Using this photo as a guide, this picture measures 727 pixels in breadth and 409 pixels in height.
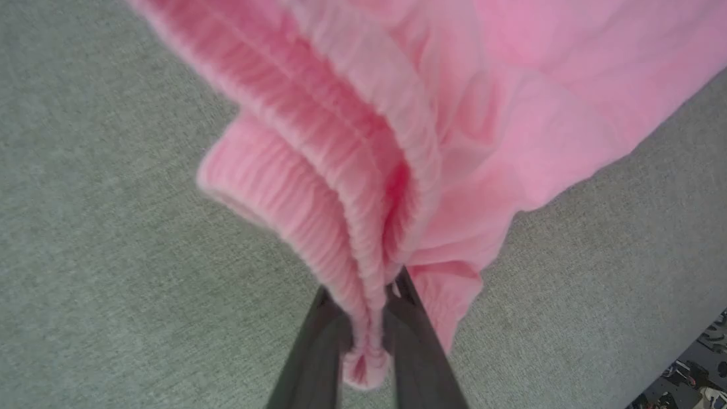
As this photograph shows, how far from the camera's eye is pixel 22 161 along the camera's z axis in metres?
0.142

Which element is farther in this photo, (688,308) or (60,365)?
(688,308)

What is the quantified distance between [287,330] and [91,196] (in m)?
0.104

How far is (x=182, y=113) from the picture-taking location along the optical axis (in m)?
0.152

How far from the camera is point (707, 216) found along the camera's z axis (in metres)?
0.208

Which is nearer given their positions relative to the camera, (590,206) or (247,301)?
(247,301)

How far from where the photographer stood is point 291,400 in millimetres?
57

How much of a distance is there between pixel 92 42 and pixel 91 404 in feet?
0.534

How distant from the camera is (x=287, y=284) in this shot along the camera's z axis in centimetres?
15.0

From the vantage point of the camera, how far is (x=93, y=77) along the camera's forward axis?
0.150 meters

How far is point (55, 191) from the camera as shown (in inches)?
5.57

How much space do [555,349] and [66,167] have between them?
0.263m

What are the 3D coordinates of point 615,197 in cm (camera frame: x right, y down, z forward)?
(15.1, -0.4, 18.6)

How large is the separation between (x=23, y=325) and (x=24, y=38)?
13.1 cm

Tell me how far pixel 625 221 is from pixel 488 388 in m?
0.130

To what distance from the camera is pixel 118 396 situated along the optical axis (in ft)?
0.451

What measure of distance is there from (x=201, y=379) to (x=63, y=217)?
0.302ft

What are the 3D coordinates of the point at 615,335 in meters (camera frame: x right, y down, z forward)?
(0.157, 0.082, 0.191)

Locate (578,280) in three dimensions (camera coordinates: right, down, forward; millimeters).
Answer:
(125, 44, 181)

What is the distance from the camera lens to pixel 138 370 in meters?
0.139
